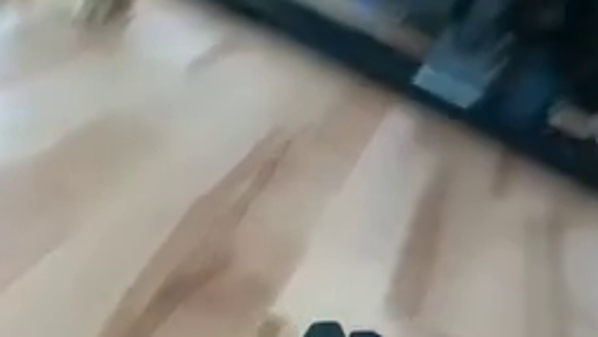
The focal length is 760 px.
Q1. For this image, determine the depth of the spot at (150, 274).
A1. Roughly 0.312 m from the viewpoint.

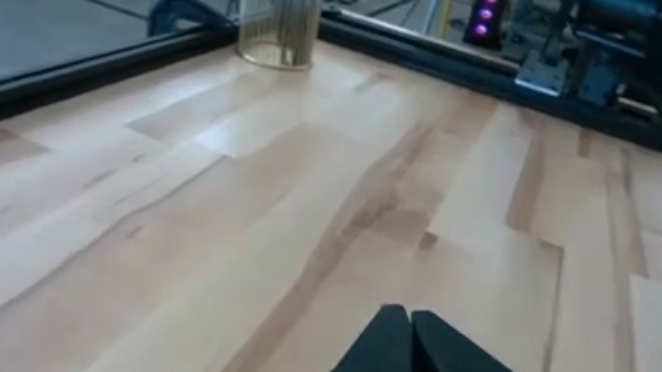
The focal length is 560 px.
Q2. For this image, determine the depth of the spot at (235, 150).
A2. Roughly 0.399 m from the viewpoint.

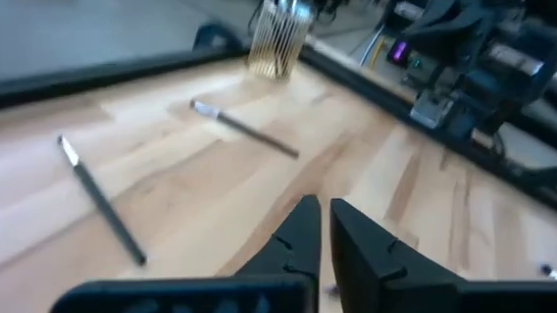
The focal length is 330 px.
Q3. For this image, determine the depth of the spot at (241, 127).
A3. Roughly 0.388 m from the viewpoint.

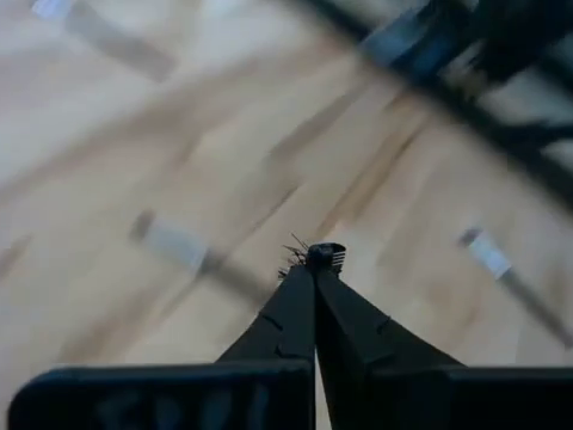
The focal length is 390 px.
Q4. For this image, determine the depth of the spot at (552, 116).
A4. Roughly 0.624 m from the viewpoint.

